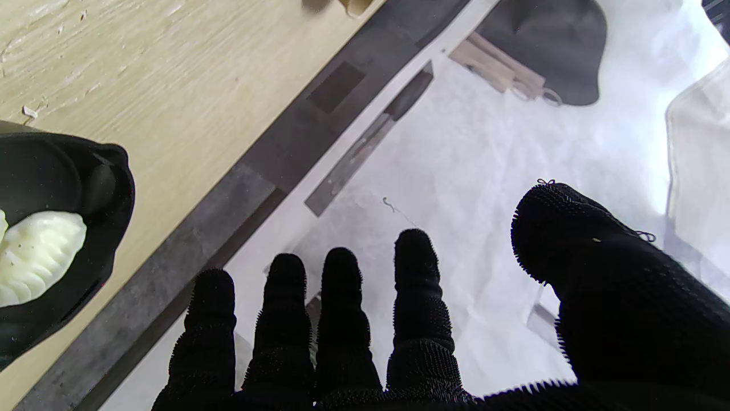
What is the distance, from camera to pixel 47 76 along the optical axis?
15.4 centimetres

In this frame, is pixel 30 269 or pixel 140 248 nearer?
pixel 30 269

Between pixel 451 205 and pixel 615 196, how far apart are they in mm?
384

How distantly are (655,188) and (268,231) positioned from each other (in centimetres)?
81.5

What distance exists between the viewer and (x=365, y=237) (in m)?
0.50

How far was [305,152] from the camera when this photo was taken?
20.39 inches

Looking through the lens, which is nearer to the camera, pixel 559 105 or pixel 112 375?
pixel 112 375

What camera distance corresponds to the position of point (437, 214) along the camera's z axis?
0.53 metres

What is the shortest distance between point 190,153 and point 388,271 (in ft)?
1.05

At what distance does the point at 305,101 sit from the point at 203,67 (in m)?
0.30

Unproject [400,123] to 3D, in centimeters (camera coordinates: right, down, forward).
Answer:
(8.6, -15.5, 57.6)

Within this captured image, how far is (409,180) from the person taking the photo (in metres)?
0.54

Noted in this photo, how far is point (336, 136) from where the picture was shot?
1.764 ft

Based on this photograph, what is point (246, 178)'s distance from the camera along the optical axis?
1.595ft

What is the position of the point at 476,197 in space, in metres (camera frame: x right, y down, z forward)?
(0.222, -0.018, 0.563)

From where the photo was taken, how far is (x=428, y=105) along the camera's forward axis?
611 mm

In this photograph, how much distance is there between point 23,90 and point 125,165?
5.8 cm

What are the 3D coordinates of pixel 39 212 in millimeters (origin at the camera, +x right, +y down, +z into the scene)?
(-205, 3, 200)

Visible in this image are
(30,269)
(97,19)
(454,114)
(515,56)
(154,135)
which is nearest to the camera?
(97,19)

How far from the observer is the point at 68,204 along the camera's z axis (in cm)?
21.5

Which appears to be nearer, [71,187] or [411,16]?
[71,187]

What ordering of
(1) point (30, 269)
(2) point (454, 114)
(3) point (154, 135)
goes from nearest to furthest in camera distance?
(1) point (30, 269) → (3) point (154, 135) → (2) point (454, 114)

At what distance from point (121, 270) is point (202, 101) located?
0.24 m
